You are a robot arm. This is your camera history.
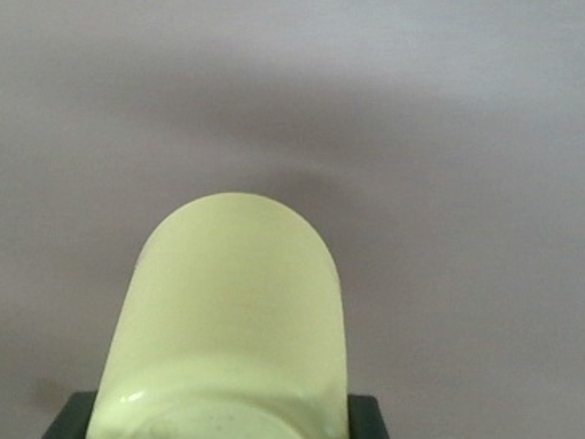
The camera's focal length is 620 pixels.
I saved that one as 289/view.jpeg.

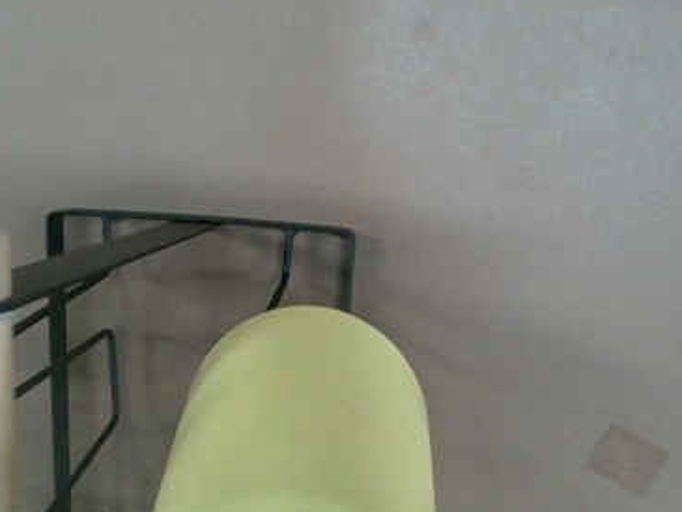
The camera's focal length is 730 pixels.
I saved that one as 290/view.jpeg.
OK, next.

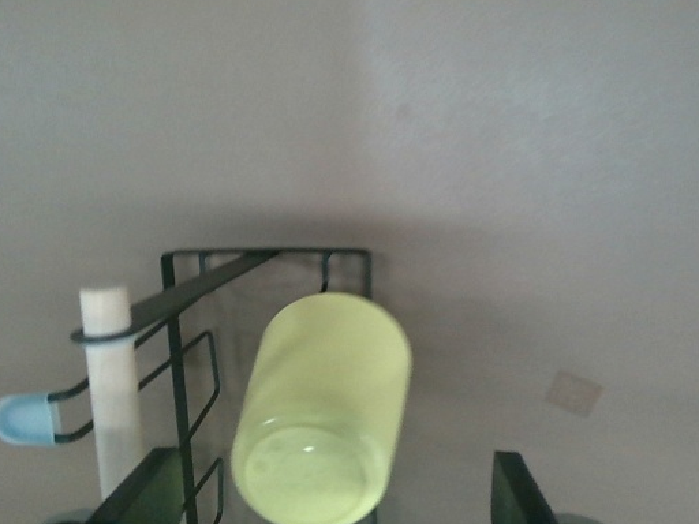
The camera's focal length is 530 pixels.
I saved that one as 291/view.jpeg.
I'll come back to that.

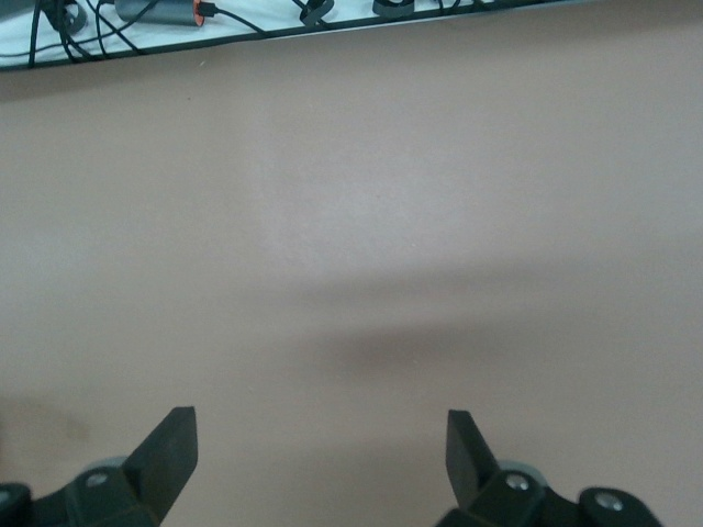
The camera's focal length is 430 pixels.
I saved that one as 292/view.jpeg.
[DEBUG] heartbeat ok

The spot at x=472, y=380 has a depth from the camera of 20 inches.
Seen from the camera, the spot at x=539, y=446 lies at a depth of 20 inches.
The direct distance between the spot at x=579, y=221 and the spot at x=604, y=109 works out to 5 inches.
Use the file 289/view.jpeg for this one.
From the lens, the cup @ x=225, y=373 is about 5 inches away.
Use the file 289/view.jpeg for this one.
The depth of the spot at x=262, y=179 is 13 inches.
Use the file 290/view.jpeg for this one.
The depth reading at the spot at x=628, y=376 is 12 inches.
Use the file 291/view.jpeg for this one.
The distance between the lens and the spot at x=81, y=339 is 6 inches.
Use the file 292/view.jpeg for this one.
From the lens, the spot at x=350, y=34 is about 19 inches away.
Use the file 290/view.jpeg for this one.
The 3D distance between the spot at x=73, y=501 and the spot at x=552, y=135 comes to 11 inches.
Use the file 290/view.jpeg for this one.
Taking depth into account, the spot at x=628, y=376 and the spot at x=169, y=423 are 8 inches apart.
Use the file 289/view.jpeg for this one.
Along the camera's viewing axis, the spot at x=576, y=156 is 13 inches out.
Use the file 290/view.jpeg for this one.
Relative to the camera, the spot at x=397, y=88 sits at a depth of 12 inches.
